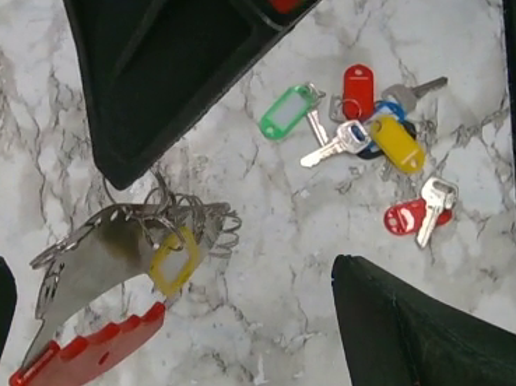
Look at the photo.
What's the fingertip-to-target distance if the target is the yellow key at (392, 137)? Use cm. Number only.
29.4
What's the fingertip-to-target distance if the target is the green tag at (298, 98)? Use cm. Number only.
29.5
